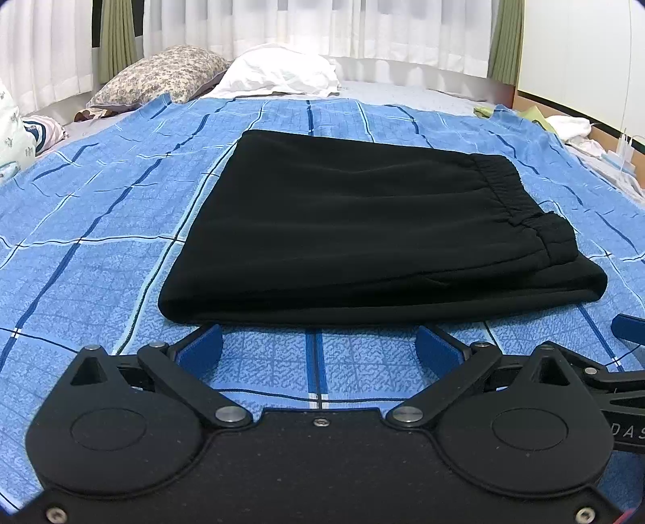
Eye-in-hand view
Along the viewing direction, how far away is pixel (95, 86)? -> approx. 113 centimeters
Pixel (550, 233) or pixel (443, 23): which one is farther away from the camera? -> pixel (443, 23)
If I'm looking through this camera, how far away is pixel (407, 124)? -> approx. 53 centimeters
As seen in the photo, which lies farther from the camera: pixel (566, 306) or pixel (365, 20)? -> pixel (365, 20)
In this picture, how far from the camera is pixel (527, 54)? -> approx. 103 centimeters
